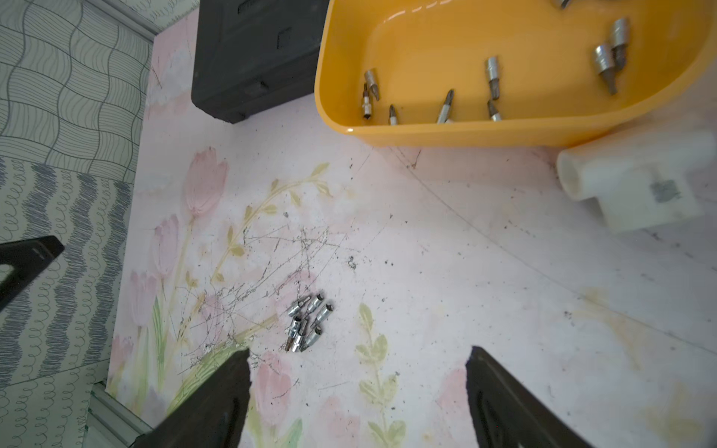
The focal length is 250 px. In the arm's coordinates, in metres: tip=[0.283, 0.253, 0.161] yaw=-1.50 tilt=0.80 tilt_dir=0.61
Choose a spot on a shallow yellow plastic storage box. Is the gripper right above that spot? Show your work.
Shallow yellow plastic storage box: pixel (427, 42)
Going straight down, the gripper lands at: (434, 312)
Gap right in the image ≈ 0.009 m, ignoring height (the point only appears left of the landing spot because of the viewpoint)
Gap up in the image ≈ 0.242 m
Image right, in the arm's axes = (cos(yaw), sin(yaw)) = (cos(-1.50), sin(-1.50)) = (0.071, -0.997)
Image up, in the arm's axes = (-sin(yaw), cos(yaw)) = (0.997, 0.071)
Move = gap right · image right + gap up · image up = 0.009 · (0.071, -0.997) + 0.242 · (0.997, 0.071) = (0.242, 0.008) m
Target = tip + move = (0.283, 0.253) + (0.242, 0.008) = (0.525, 0.261) m
Distance to move = √(0.242² + 0.008²) = 0.242 m
Lined up (within 0.02 m)? 0.242 ≥ 0.02, so no
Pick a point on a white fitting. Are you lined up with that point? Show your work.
White fitting: pixel (628, 168)
Going straight down, the gripper lands at: (434, 312)
Gap right in the image ≈ 0.124 m
Gap up in the image ≈ 0.088 m
Image right, in the arm's axes = (cos(yaw), sin(yaw)) = (cos(-1.50), sin(-1.50)) = (0.071, -0.997)
Image up, in the arm's axes = (-sin(yaw), cos(yaw)) = (0.997, 0.071)
Move = gap right · image right + gap up · image up = 0.124 · (0.071, -0.997) + 0.088 · (0.997, 0.071) = (0.097, -0.117) m
Target = tip + move = (0.283, 0.253) + (0.097, -0.117) = (0.380, 0.136) m
Distance to move = √(0.097² + (-0.117)²) = 0.152 m
Lined up (within 0.02 m)? 0.152 ≥ 0.02, so no
